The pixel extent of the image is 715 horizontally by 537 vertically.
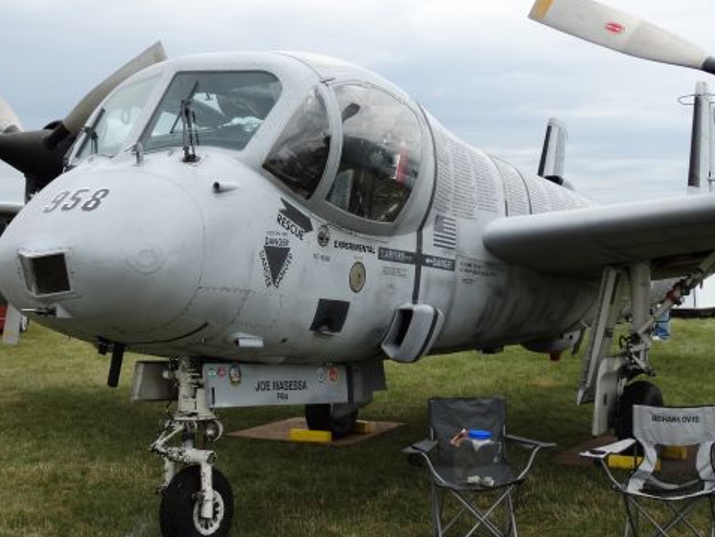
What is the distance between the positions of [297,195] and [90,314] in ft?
5.47

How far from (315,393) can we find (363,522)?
1057 mm

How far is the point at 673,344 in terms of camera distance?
20559mm

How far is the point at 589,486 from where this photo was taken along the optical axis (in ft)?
25.7

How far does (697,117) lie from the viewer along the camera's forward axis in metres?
16.5

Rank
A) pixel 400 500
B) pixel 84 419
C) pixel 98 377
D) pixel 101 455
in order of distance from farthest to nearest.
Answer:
1. pixel 98 377
2. pixel 84 419
3. pixel 101 455
4. pixel 400 500

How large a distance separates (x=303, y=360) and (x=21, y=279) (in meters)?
2.16

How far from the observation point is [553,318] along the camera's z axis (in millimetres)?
10027

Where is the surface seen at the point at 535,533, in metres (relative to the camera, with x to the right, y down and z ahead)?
(1.31, 1.94, 6.50)

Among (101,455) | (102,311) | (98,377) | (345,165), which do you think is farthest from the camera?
(98,377)

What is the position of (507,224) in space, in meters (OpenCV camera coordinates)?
(1.43, -0.42, 8.32)

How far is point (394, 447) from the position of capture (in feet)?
32.0

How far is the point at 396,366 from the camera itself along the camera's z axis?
56.6 feet

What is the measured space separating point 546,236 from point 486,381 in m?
7.76

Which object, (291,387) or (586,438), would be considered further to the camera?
(586,438)

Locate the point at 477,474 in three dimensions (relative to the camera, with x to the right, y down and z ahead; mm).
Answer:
(885, 1520, 6528)

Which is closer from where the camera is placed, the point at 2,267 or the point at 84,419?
the point at 2,267

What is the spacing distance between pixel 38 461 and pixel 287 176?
469 cm

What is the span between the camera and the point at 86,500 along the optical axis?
288 inches

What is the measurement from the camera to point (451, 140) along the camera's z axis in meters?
8.23

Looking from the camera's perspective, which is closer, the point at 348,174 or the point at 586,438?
the point at 348,174

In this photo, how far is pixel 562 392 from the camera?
14526 millimetres

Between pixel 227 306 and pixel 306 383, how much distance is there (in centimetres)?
135
